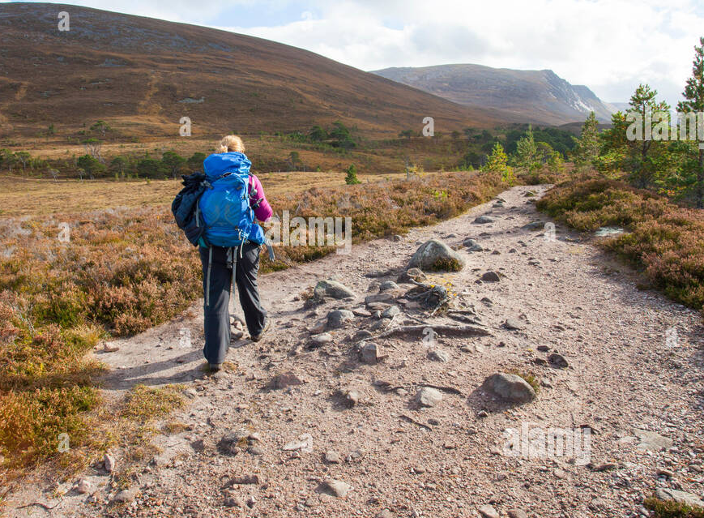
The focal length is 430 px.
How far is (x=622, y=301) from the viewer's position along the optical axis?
847 centimetres

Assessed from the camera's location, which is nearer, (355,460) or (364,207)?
(355,460)

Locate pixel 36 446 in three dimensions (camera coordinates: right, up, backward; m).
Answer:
(-3.19, -1.89, -4.00)

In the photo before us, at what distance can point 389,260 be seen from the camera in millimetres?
11192

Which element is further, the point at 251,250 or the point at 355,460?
the point at 251,250

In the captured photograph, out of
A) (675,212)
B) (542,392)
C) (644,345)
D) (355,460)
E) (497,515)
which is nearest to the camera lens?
(497,515)

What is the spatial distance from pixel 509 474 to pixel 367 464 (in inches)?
49.0

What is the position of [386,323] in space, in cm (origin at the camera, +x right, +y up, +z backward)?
(49, -102, -679)

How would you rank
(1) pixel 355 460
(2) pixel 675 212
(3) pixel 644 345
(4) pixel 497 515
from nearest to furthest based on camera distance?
1. (4) pixel 497 515
2. (1) pixel 355 460
3. (3) pixel 644 345
4. (2) pixel 675 212

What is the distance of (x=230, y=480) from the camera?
380cm

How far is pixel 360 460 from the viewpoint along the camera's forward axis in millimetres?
4074

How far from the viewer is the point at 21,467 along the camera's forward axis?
376cm

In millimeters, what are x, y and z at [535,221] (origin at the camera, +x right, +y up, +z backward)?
(5946, 1198, -15040)

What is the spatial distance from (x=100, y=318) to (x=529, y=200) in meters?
17.6

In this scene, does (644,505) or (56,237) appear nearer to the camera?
(644,505)

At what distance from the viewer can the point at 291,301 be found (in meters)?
8.52

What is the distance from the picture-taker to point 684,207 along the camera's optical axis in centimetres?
1562

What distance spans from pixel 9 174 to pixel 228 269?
5791 centimetres

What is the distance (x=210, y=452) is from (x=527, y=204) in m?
17.5

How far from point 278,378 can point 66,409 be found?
246 centimetres

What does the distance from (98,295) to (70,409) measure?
3.71m

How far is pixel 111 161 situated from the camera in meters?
51.6

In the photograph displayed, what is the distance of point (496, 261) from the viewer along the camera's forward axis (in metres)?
10.7
